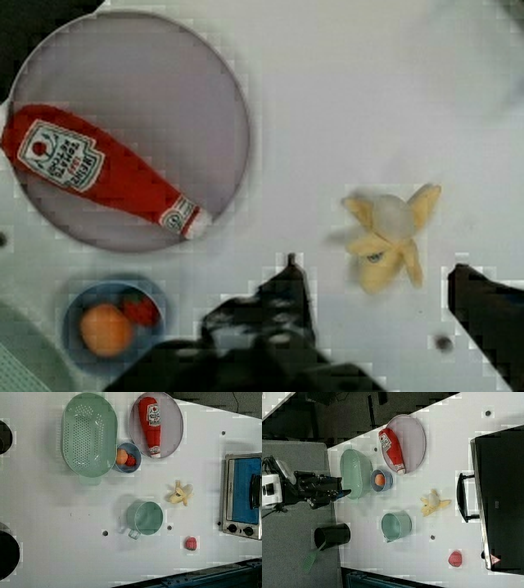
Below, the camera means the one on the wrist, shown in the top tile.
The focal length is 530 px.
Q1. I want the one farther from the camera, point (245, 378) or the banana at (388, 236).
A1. banana at (388, 236)

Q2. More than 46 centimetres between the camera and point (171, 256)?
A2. yes

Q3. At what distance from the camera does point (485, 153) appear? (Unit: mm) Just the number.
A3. 583

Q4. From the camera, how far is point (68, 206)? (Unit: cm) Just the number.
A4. 57.4

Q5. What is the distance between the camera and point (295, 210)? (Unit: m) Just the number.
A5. 0.587

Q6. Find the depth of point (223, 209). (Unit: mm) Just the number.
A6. 587

